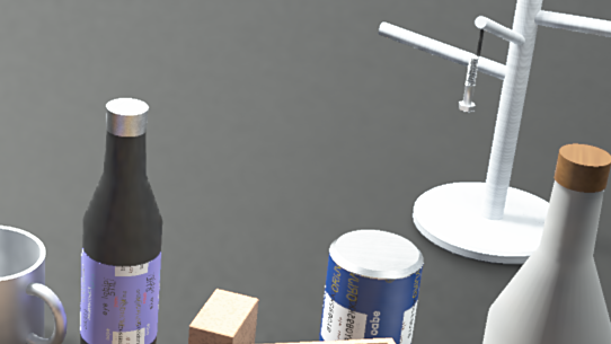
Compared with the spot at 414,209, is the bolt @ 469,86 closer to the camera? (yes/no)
Yes.
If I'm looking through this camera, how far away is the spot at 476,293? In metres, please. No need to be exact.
Roughly 1.2 m.
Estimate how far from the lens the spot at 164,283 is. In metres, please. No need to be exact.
Somewhere near 1.2 m.
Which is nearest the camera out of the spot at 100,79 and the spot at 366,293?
The nearer one is the spot at 366,293.
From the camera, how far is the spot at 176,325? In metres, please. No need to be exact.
Its depth is about 1.1 m.
